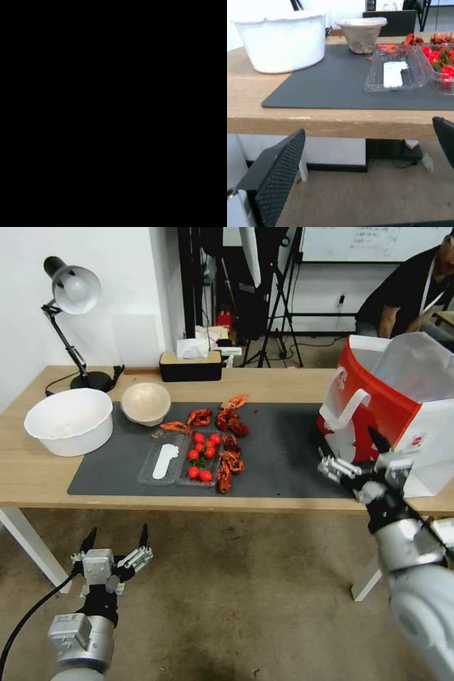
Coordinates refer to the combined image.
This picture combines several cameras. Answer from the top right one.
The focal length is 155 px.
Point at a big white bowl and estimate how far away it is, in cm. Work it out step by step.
Position in the image: (282, 39)
Opposite edges: (245, 49), (325, 36)
Apparent size = sqrt((325 - 245)^2 + (49 - 36)^2) = 81 px
True size: about 18.7 cm
Distance = focal length * true size / apparent size = 155 * 18.7 / 81 = 35.8 cm
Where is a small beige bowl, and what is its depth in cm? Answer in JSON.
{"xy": [361, 33], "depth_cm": 39.9}
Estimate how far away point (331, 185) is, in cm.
103.7
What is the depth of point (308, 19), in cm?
33.3
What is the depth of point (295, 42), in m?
0.34
